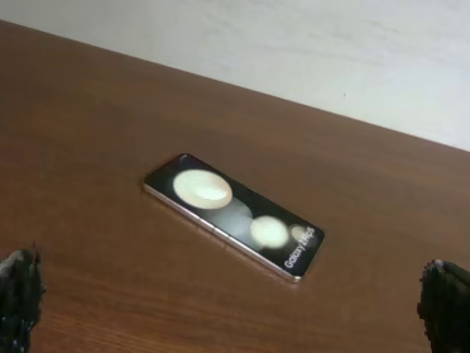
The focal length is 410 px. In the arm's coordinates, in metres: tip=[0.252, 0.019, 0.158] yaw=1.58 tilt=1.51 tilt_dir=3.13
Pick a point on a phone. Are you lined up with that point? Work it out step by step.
Phone: at (236, 215)
Going straight down, the gripper lands: below the image
Gap right in the image ≈ 0.038 m
Gap up in the image ≈ 0.218 m
Image right, in the arm's axes = (cos(yaw), sin(yaw)) = (cos(1.58), sin(1.58)) = (-0.009, 1.000)
Image up, in the arm's axes = (-sin(yaw), cos(yaw)) = (-1.000, -0.009)
Move = gap right × image right + gap up × image up = 0.038 × (-0.009, 1.000) + 0.218 × (-1.000, -0.009) = (-0.218, 0.036) m
New position = tip + move = (0.252, 0.019) + (-0.218, 0.036) = (0.034, 0.055) m
Distance to move = √((-0.218)² + 0.036²) = 0.221 m
Lined up (within 0.02 m)? 0.221 ≥ 0.02, so no
